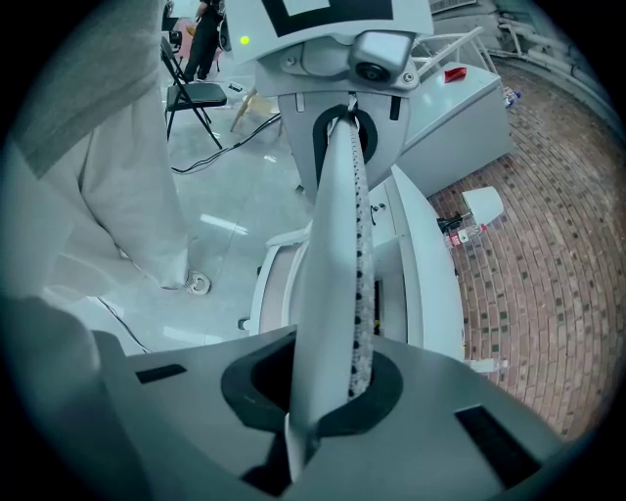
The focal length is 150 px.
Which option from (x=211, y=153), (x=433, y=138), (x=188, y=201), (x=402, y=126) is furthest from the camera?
(x=211, y=153)

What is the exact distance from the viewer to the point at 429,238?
50.7 centimetres

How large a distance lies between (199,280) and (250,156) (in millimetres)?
1040

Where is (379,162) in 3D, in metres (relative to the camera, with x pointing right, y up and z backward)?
(0.050, 0.069, -0.100)

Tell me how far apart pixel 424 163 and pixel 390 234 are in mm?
690

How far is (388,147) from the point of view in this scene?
88 millimetres

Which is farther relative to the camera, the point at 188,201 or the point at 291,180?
the point at 291,180

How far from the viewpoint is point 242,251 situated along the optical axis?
82.1cm

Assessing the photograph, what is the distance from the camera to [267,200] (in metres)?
1.018

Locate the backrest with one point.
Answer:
(336,245)

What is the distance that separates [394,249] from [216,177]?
1175 millimetres

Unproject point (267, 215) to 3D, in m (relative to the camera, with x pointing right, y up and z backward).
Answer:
(-0.333, 0.245, -0.980)

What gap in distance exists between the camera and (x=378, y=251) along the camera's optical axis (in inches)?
24.90

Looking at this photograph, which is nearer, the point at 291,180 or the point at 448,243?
the point at 448,243

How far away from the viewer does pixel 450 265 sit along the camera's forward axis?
60.9 centimetres

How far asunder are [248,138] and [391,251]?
1.472 meters

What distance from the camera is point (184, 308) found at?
1.865 ft

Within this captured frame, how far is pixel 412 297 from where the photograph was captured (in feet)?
1.312
